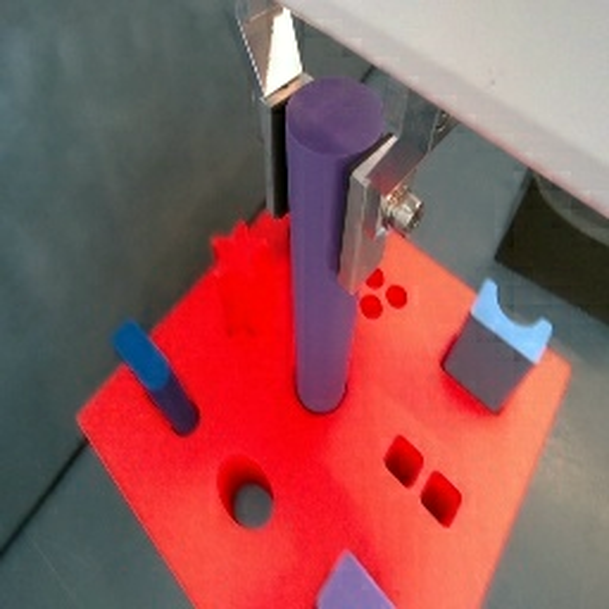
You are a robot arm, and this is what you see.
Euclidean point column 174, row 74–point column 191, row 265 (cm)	12.3
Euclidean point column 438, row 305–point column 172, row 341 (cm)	18.8
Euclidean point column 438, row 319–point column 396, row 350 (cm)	3.7
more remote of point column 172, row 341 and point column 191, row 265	point column 191, row 265
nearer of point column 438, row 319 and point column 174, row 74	point column 438, row 319
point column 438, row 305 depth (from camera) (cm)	26.4
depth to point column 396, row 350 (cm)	25.0
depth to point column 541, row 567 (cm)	23.8
